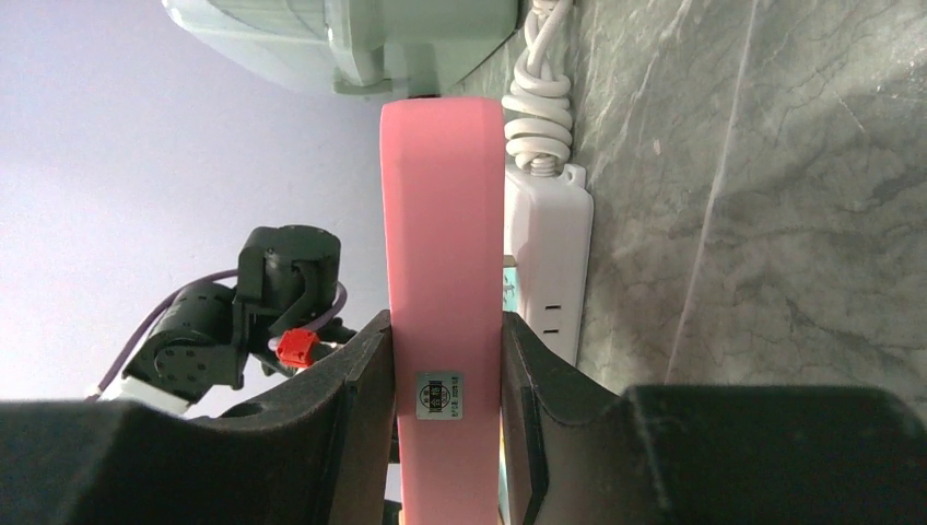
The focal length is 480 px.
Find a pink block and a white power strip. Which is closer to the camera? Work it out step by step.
Pink block: pixel (442, 141), depth: about 11.3 cm
White power strip: pixel (549, 201), depth: about 21.3 cm
Comparison: 11.3 < 21.3
Answer: pink block
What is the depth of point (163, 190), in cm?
75.0
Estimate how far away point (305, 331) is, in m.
0.35
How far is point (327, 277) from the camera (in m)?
0.35
